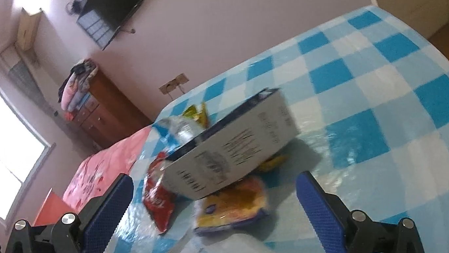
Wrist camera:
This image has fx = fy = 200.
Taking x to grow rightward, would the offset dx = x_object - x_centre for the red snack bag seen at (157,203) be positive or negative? negative
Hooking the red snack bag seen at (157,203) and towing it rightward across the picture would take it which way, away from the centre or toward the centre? toward the centre
